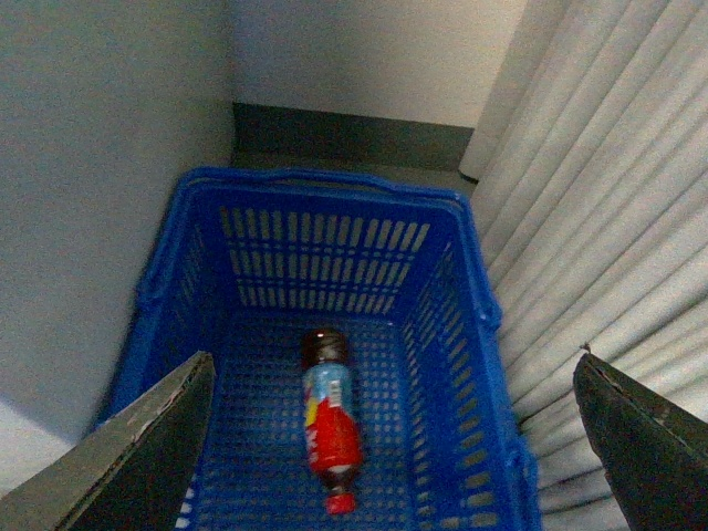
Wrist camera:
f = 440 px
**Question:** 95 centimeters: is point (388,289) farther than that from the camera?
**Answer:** no

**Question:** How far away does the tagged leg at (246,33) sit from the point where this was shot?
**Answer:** no tagged leg in this image

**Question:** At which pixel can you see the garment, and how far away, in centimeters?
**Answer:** garment not visible

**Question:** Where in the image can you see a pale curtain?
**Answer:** (621,222)

